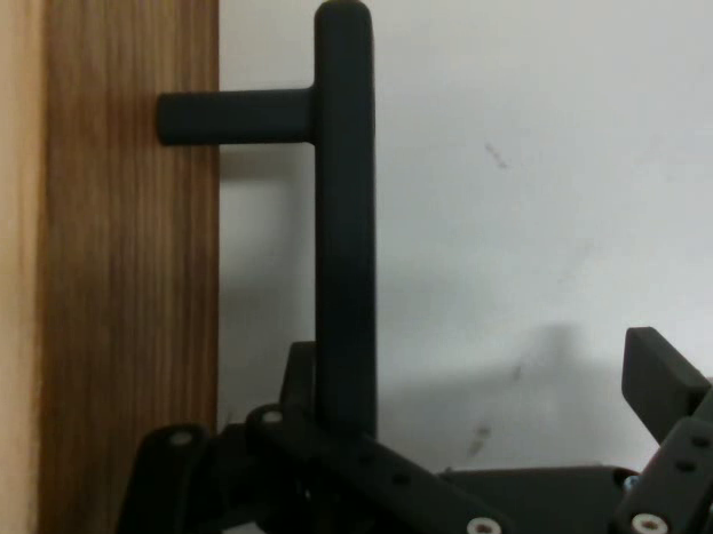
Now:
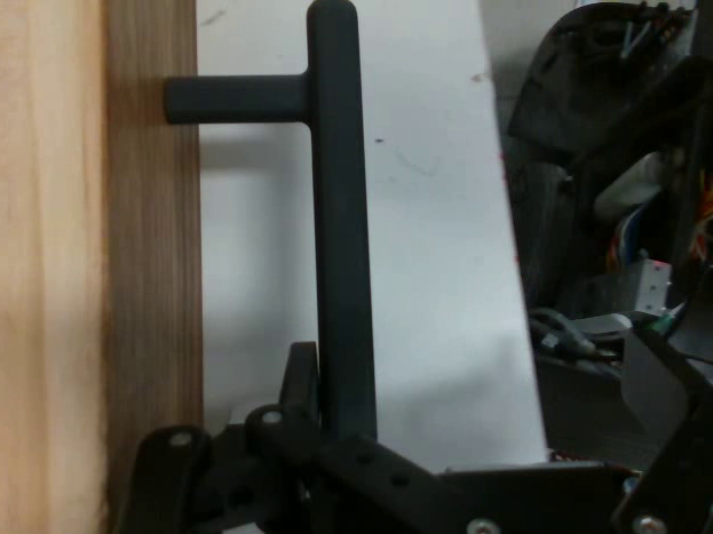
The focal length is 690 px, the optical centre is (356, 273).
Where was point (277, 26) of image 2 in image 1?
out of view
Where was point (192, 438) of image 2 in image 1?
on the gripper
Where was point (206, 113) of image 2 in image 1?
moved
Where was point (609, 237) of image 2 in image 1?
out of view
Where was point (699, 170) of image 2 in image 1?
out of view
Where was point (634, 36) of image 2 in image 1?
out of view
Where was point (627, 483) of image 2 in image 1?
on the gripper
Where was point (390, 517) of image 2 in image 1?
on the gripper
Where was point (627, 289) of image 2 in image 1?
out of view
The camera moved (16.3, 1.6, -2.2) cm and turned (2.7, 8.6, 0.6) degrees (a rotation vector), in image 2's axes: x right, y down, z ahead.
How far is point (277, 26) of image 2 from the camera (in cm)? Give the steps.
Match in image 1: out of view, so can't triangulate
Estimated depth ≈ 26.7 cm
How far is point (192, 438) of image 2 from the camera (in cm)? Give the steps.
Match in image 1: it moves with the camera, so can't triangulate
Estimated depth ≈ 12.7 cm
